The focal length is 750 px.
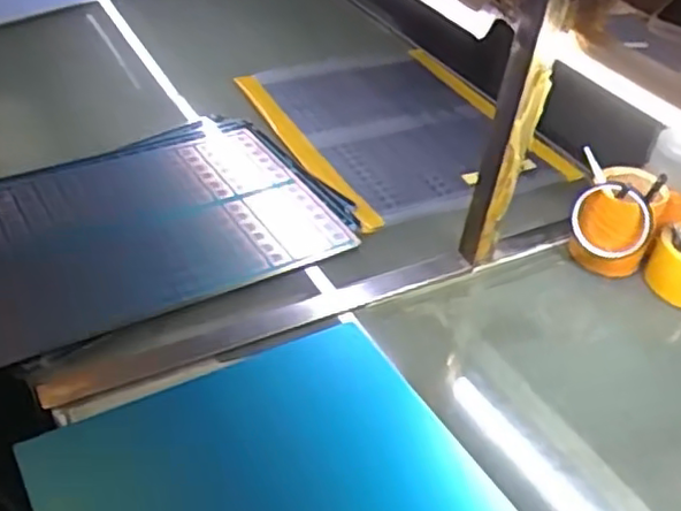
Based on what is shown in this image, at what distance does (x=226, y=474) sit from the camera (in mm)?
656

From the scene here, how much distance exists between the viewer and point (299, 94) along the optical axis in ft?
3.350

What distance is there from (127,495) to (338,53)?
0.794 m

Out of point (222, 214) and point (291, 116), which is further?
point (291, 116)

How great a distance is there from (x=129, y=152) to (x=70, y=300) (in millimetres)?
241

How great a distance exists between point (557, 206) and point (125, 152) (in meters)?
0.566

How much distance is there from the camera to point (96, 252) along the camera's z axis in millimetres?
780

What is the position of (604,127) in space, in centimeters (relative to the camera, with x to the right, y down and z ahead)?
(29.6, -14.4, 85.1)

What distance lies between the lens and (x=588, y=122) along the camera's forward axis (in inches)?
33.42

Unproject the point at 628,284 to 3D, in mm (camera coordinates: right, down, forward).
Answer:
(331, 34, 875)

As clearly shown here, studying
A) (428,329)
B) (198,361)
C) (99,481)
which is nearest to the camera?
(99,481)

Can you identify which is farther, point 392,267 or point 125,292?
point 392,267

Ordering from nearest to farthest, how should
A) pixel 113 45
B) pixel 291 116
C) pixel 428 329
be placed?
pixel 428 329, pixel 291 116, pixel 113 45

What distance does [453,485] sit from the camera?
0.653 metres

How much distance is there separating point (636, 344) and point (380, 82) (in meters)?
0.498

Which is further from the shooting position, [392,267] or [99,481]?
[392,267]

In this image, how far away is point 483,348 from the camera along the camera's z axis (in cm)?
76.8

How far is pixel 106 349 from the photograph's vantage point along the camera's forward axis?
2.233ft

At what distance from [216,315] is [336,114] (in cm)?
38.9

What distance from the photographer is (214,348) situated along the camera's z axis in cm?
71.2

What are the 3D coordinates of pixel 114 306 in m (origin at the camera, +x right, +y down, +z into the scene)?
(-0.224, 0.051, 0.733)

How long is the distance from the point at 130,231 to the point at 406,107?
0.445 meters

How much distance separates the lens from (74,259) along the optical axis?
76.8cm
